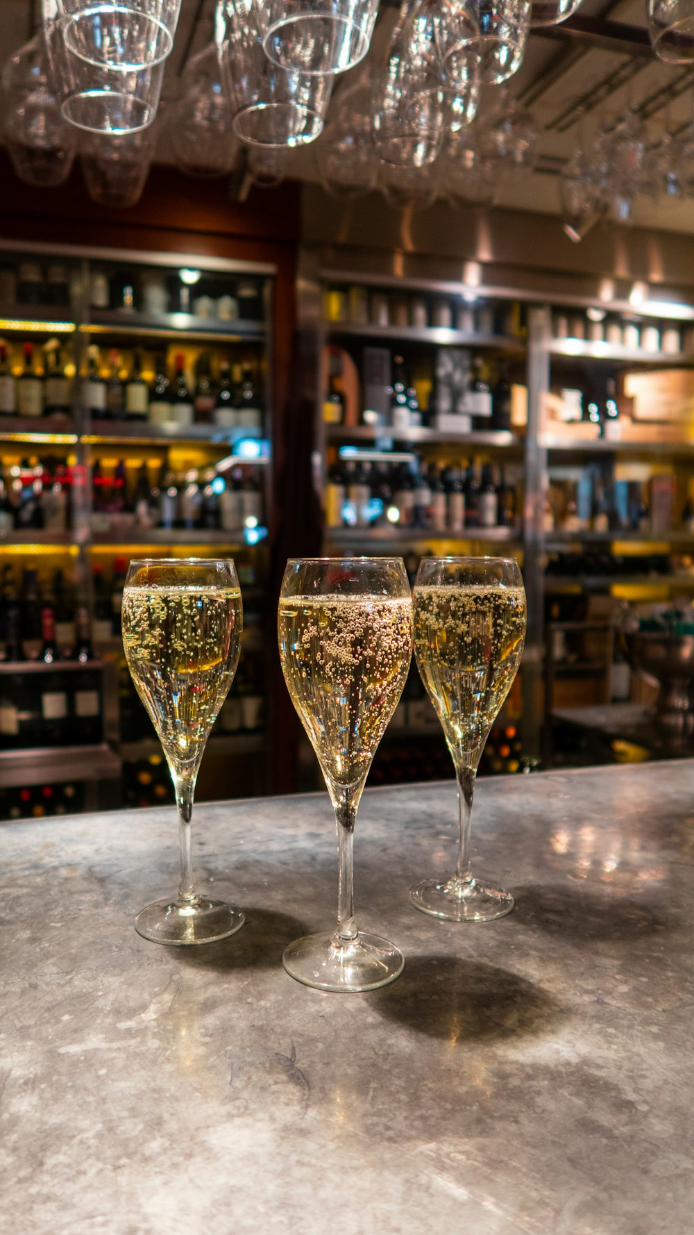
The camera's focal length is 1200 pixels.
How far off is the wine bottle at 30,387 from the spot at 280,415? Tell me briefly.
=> It's about 3.4ft.
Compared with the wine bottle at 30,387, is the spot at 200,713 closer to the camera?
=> yes
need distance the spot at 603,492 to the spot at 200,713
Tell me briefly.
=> My estimate is 14.8ft.
